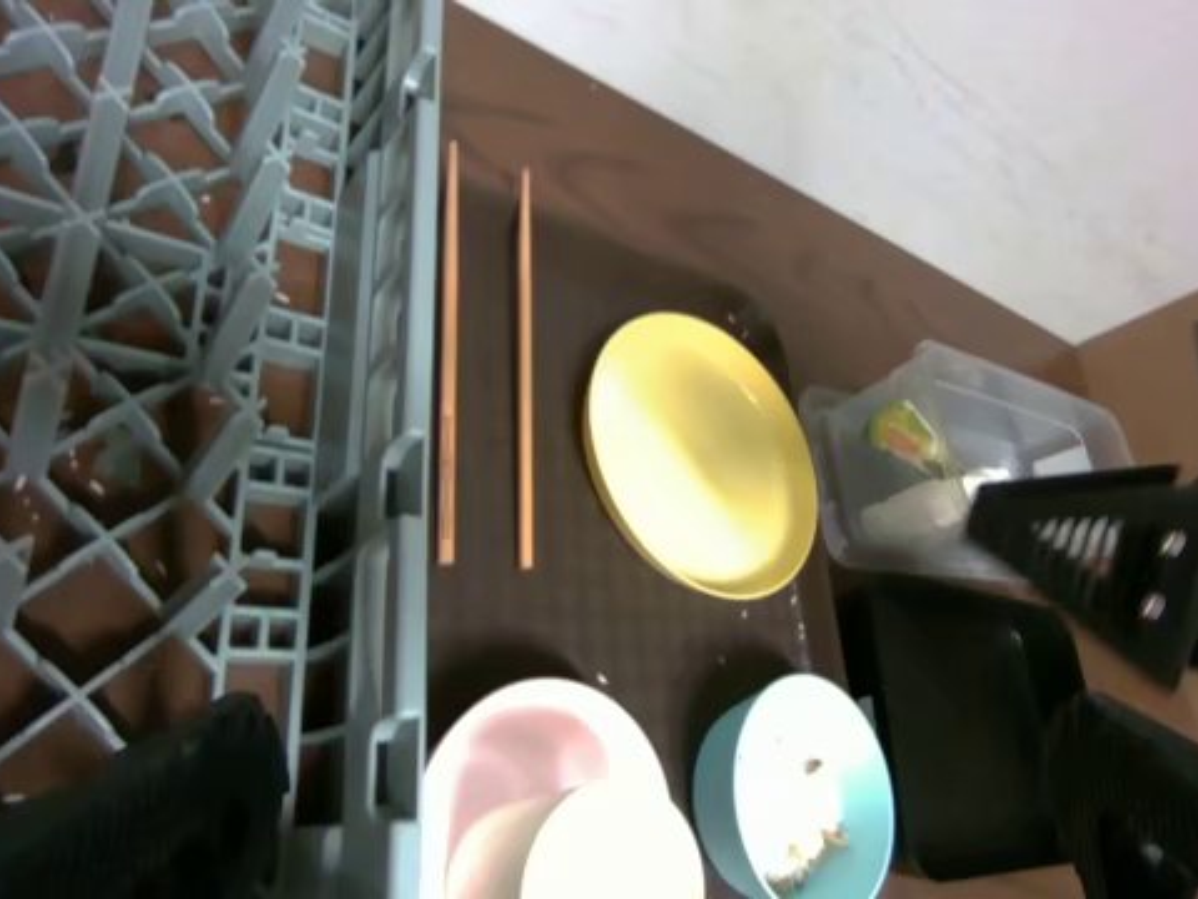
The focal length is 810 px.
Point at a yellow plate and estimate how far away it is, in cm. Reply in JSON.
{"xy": [702, 470], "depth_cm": 50.7}
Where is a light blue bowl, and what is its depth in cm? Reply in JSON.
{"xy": [802, 710], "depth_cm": 45.7}
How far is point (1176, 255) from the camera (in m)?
0.868
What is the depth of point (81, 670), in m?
0.276
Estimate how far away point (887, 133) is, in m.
0.674
